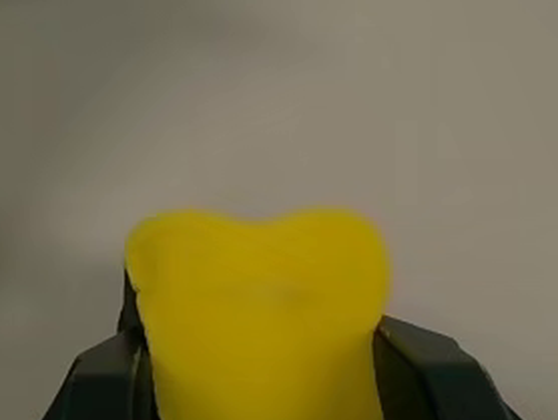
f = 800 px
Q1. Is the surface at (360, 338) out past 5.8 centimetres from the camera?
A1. yep

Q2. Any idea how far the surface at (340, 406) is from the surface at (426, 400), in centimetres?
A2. Just about 1.4 centimetres.

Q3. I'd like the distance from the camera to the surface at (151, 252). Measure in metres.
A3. Roughly 0.095 metres.

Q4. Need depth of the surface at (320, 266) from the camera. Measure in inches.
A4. The surface at (320, 266) sits about 3.9 inches away.

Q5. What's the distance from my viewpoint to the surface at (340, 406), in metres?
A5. Looks like 0.089 metres.

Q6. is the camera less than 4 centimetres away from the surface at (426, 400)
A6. nope

